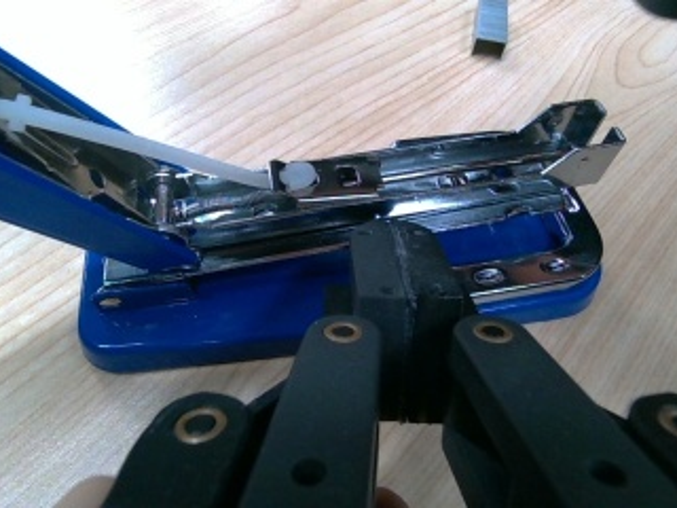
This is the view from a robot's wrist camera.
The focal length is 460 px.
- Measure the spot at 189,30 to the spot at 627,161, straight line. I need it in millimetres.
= 176
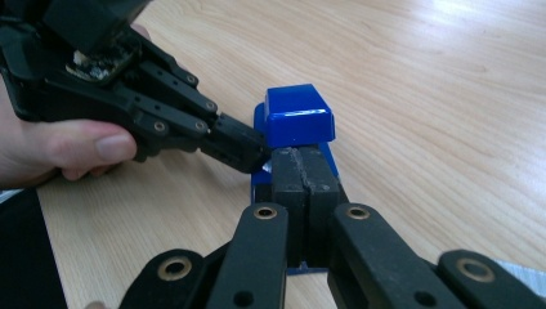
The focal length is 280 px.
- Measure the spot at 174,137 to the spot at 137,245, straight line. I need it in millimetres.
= 76
